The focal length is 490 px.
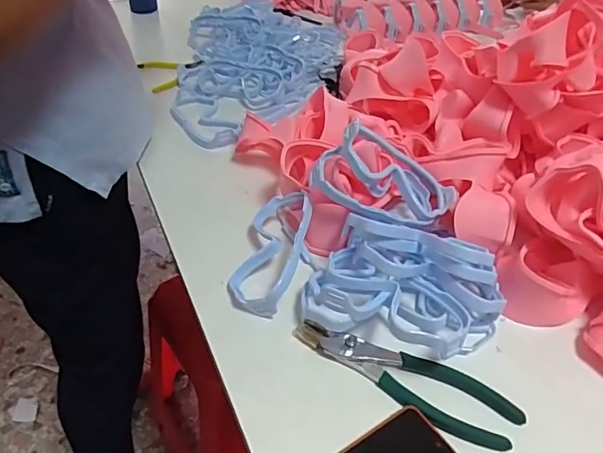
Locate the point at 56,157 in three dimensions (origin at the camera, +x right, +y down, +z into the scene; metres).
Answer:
(-0.285, -0.080, 0.561)

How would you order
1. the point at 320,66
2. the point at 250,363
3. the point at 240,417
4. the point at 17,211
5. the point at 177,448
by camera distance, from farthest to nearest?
the point at 177,448
the point at 320,66
the point at 17,211
the point at 250,363
the point at 240,417

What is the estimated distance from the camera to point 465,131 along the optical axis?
25.16 inches

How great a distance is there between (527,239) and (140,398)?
3.372 ft

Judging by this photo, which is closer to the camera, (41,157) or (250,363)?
(250,363)

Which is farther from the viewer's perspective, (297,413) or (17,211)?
(17,211)

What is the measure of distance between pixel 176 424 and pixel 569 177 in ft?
3.264

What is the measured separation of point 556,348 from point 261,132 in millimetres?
418

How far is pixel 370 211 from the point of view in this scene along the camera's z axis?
53.0cm

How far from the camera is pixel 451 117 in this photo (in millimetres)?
654

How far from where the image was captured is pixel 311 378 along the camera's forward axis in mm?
487

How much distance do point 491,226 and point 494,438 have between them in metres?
0.215

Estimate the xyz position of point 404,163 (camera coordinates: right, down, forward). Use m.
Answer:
(0.123, -0.076, 0.592)

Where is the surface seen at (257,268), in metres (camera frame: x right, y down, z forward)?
(-0.048, 0.045, 0.536)

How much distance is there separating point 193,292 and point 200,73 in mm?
501

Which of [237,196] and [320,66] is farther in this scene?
[320,66]

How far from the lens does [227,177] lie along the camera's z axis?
2.192ft

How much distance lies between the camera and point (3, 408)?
1.204 m

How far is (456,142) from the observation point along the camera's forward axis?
62.0cm

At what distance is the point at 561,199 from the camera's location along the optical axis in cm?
51.9

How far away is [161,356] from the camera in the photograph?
1.015 m

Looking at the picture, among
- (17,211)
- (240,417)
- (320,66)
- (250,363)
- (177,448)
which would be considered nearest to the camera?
(240,417)

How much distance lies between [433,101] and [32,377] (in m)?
1.215
